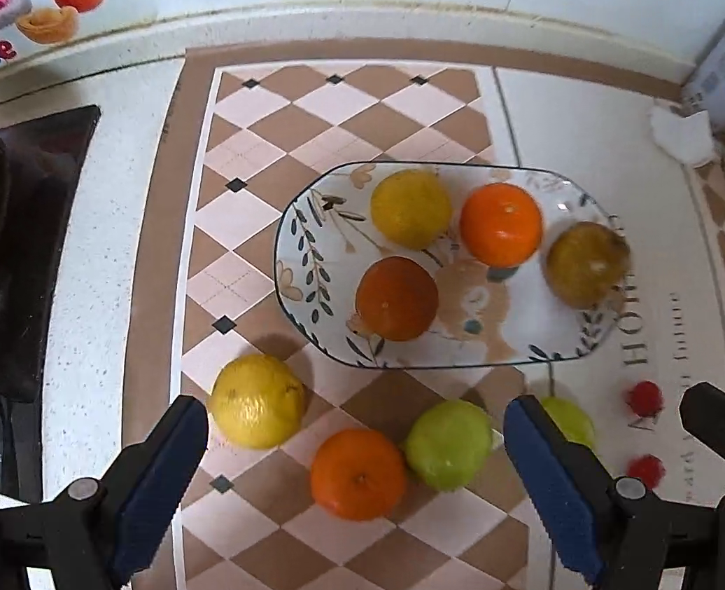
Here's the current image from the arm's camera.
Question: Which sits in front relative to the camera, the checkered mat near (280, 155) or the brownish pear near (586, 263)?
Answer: The brownish pear

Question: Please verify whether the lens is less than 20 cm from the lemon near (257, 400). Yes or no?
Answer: No

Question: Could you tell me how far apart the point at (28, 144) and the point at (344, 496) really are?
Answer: Approximately 47.9 cm

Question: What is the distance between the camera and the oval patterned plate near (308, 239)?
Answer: Approximately 31.8 cm

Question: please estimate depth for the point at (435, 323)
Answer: Approximately 31.0 cm

